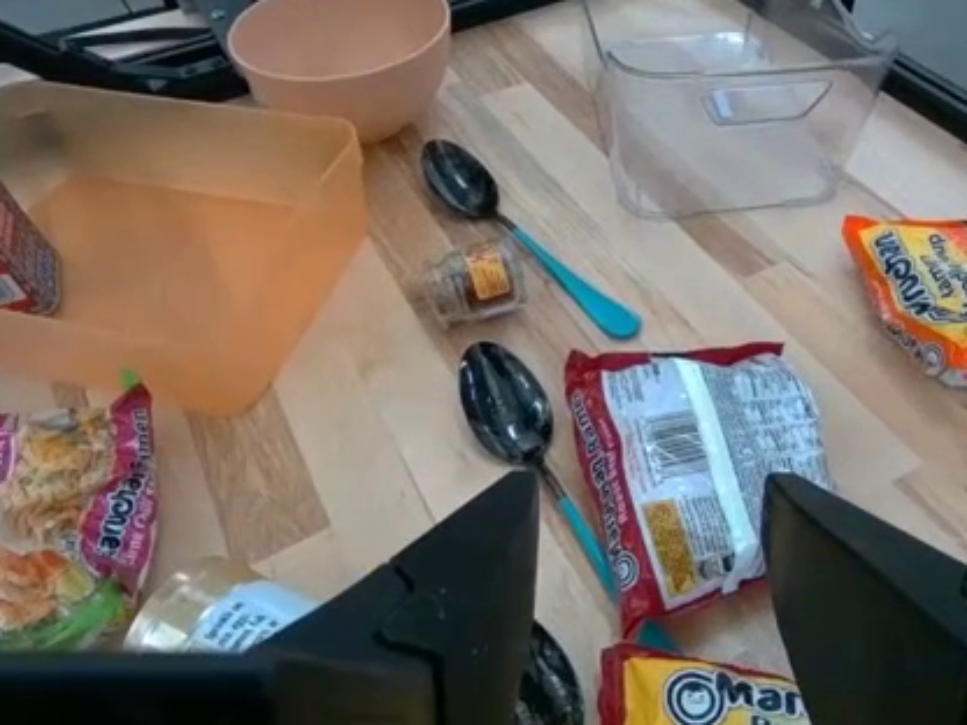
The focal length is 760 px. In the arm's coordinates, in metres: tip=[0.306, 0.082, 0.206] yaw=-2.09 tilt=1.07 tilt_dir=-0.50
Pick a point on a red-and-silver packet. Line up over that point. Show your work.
Red-and-silver packet: pixel (686, 468)
Going straight down, the gripper lands: below the picture
Gap right in the picture ≈ 0.027 m
Gap up in the picture ≈ 0.124 m
Picture right, in the arm's axes = (cos(yaw), sin(yaw)) = (cos(-2.09), sin(-2.09)) = (-0.496, -0.868)
Picture up, in the arm's axes = (-sin(yaw), cos(yaw)) = (0.868, -0.496)
Move = gap right · picture right + gap up · picture up = 0.027 · (-0.496, -0.868) + 0.124 · (0.868, -0.496) = (0.094, -0.085) m
Target = tip + move = (0.306, 0.082) + (0.094, -0.085) = (0.400, -0.003) m
Distance to move = √(0.094² + (-0.085)²) = 0.127 m
Lined up before the move (within 0.02 m)? 0.127 ≥ 0.02, so no
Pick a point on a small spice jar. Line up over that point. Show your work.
Small spice jar: pixel (466, 284)
Going straight down, the gripper lands: below the picture
Gap right in the picture ≈ -0.081 m
Gap up in the picture ≈ 0.249 m
Picture right, in the arm's axes = (cos(yaw), sin(yaw)) = (cos(-2.09), sin(-2.09)) = (-0.496, -0.868)
Picture up, in the arm's axes = (-sin(yaw), cos(yaw)) = (0.868, -0.496)
Move = gap right · picture right + gap up · picture up = -0.081 · (-0.496, -0.868) + 0.249 · (0.868, -0.496) = (0.256, -0.053) m
Target = tip + move = (0.306, 0.082) + (0.256, -0.053) = (0.562, 0.029) m
Distance to move = √(0.256² + (-0.053)²) = 0.261 m
Lined up before the move (within 0.02 m)? 0.261 ≥ 0.02, so no
